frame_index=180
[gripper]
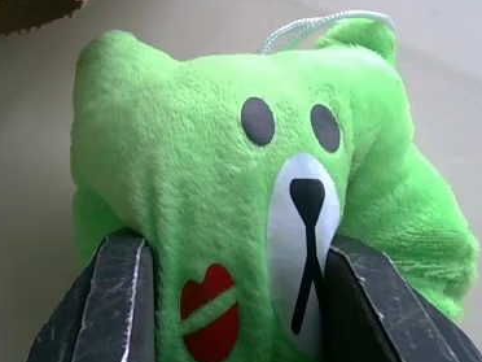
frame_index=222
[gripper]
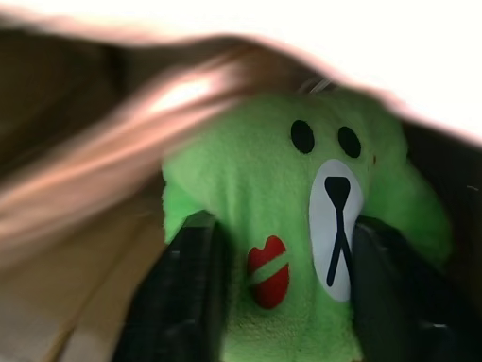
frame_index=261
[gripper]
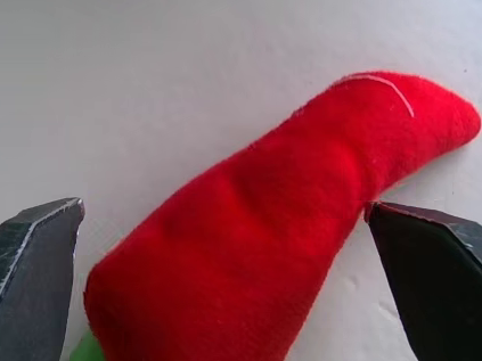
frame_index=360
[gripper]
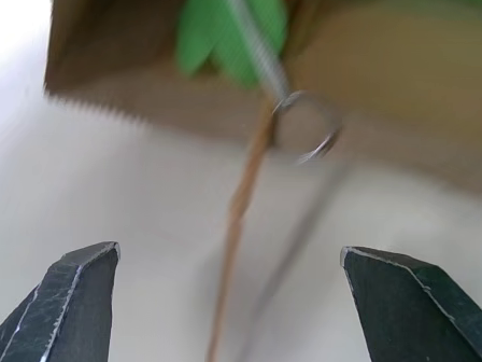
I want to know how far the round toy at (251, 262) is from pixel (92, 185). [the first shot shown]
3 centimeters

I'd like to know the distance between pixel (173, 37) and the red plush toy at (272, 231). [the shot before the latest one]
9 centimeters

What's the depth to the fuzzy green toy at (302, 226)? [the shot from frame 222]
9 centimeters

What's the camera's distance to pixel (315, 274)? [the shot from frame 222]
9 centimeters

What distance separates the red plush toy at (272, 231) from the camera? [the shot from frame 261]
10 centimeters

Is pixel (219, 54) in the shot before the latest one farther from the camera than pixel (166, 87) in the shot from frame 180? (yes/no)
yes

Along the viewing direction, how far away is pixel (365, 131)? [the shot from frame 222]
10 centimeters

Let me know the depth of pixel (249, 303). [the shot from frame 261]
10 centimeters

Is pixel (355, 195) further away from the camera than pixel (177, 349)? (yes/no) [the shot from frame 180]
yes

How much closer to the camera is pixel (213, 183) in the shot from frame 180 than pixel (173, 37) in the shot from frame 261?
8 centimeters

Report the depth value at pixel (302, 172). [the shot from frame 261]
11 centimeters

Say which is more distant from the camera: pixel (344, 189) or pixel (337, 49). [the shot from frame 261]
pixel (337, 49)

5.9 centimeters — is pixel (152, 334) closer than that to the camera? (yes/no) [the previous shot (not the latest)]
no

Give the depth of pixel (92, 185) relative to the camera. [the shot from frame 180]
9 centimeters

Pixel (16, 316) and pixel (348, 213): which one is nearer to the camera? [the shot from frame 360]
pixel (16, 316)

